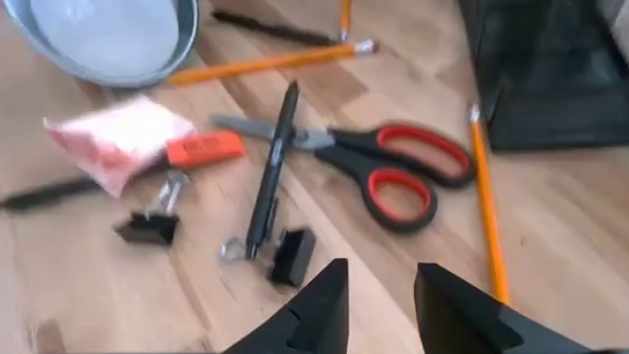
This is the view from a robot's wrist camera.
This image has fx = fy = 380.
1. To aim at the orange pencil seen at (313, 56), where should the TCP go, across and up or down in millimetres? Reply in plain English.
41 mm to the left and 64 mm up to line up with the orange pencil seen at (313, 56).
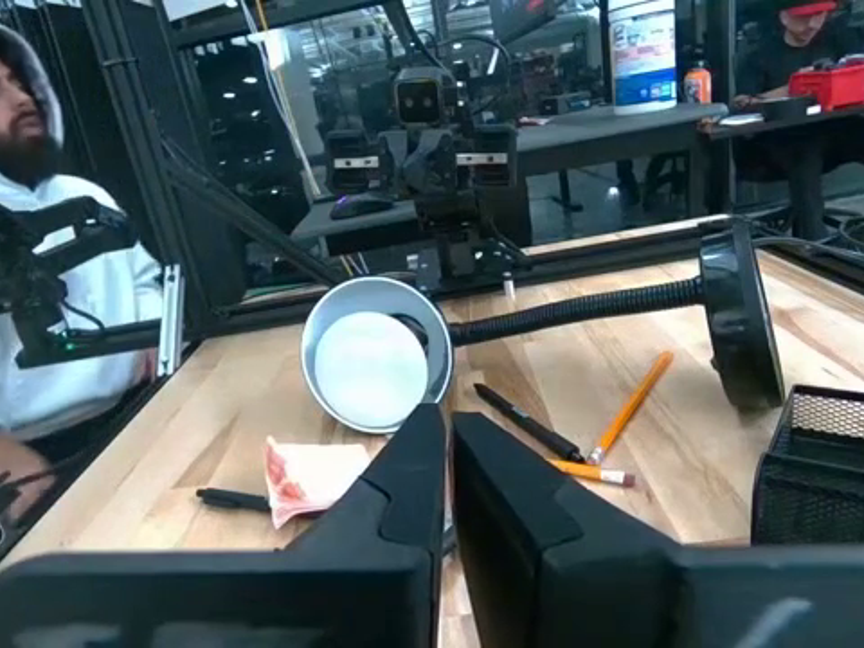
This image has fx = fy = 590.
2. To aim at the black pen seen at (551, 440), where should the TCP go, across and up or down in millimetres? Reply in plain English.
99 mm to the right and 166 mm down to line up with the black pen seen at (551, 440).
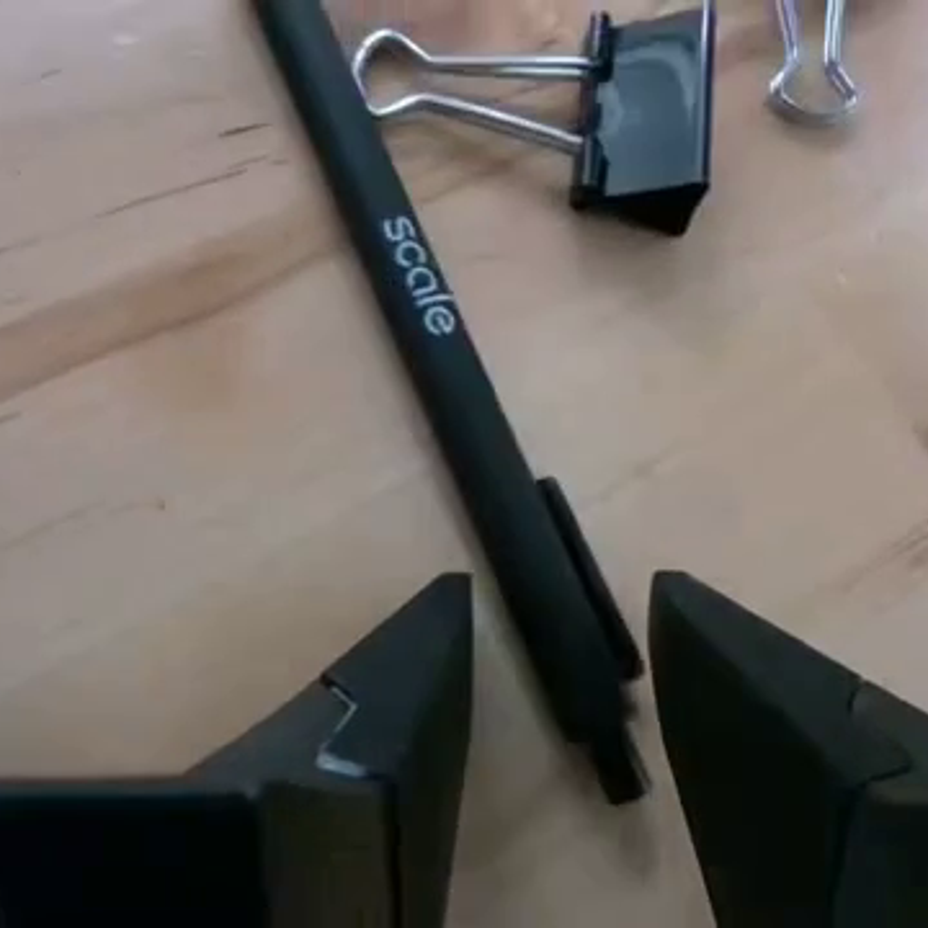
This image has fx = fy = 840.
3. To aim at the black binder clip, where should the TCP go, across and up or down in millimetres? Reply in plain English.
11 mm to the right and 59 mm up to line up with the black binder clip.
